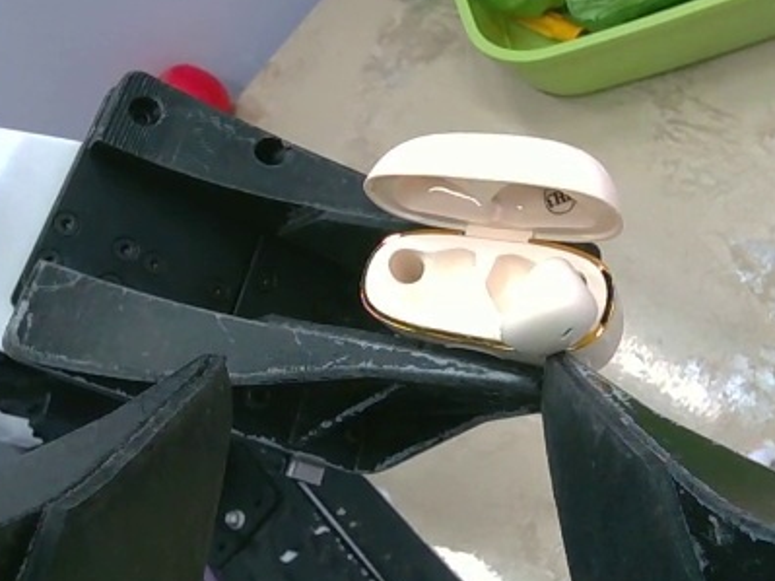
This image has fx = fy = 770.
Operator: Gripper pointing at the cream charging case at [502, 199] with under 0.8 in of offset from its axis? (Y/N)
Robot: N
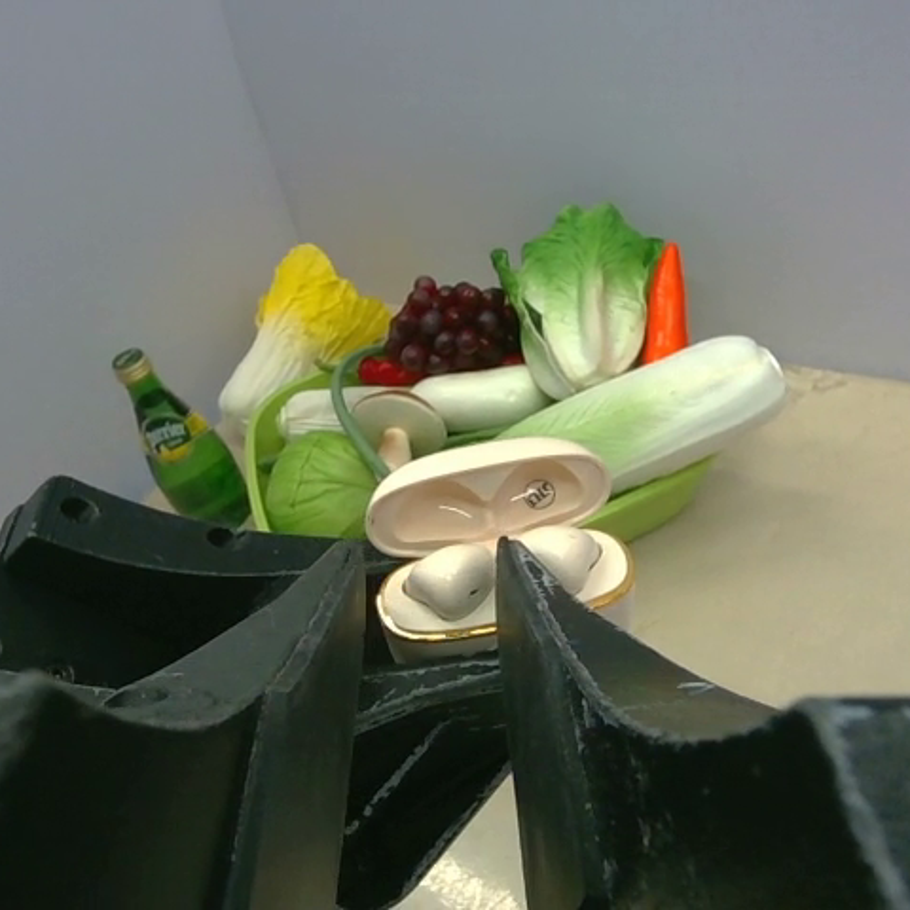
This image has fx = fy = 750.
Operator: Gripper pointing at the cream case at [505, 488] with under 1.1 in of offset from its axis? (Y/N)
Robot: Y
